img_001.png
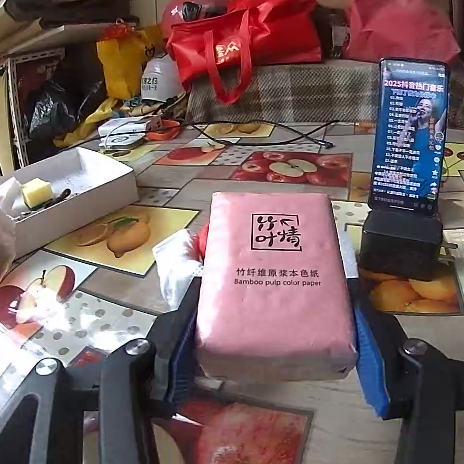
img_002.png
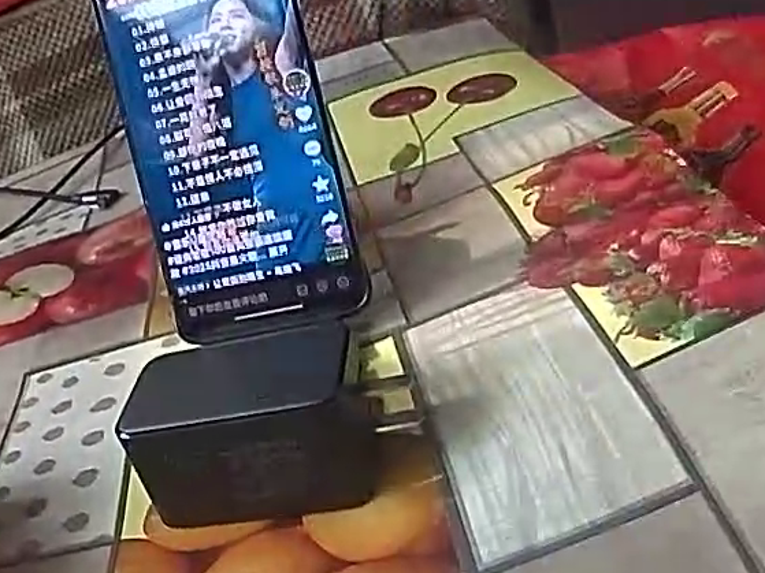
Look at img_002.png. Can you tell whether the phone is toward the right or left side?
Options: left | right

left

